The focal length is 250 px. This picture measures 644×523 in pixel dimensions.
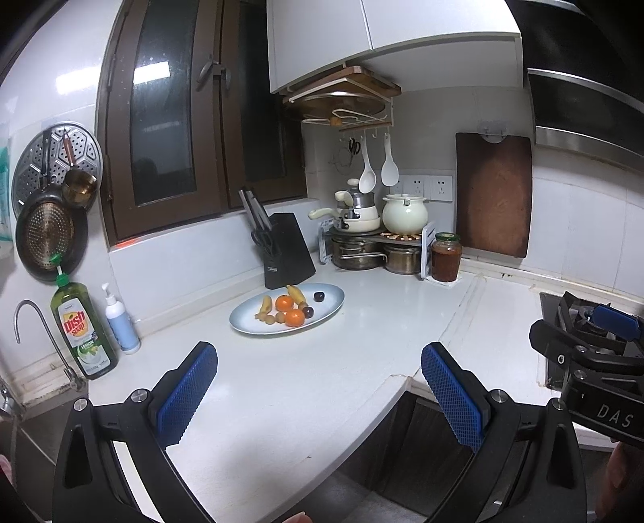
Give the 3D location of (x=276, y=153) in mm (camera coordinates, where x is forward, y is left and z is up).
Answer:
(852, 161, 454)

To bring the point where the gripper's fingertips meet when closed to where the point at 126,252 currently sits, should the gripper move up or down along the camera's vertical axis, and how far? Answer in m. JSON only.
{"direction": "up", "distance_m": 0.088}

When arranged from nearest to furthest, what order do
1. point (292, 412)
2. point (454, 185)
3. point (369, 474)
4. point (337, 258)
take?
point (292, 412)
point (369, 474)
point (454, 185)
point (337, 258)

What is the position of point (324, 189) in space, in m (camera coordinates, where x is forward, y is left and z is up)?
(0.964, -0.022, 0.339)

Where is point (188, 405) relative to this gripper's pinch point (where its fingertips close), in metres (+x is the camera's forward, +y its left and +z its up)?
(-0.056, 0.050, -0.015)

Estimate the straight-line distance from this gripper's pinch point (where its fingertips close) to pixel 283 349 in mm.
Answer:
393

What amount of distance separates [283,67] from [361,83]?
0.919 feet

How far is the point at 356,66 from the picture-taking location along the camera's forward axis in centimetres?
47.2

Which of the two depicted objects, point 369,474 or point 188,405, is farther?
point 369,474

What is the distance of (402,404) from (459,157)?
2.454 ft

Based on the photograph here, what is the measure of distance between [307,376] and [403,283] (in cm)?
46.4

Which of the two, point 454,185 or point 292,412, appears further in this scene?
point 454,185

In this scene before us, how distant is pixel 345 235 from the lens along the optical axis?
856mm

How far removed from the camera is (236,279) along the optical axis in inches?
29.81

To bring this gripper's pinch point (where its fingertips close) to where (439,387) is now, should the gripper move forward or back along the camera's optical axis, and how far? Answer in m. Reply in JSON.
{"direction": "back", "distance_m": 0.044}

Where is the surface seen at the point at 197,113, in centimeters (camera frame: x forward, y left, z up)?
(55.4, 36.2, 47.4)

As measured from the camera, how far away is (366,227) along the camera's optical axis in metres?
0.84

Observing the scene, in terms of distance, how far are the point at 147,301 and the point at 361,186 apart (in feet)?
2.54

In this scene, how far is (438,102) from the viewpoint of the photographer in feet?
2.09

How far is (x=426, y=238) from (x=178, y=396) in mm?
738

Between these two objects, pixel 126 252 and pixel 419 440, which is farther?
pixel 126 252

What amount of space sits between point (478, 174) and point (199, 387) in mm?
867

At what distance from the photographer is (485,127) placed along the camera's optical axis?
0.57 metres

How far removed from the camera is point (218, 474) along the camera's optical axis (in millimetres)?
228

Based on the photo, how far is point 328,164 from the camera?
93.9 centimetres

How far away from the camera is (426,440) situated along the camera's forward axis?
1.379 feet

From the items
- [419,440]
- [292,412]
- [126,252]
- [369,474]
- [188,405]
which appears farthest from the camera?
[369,474]
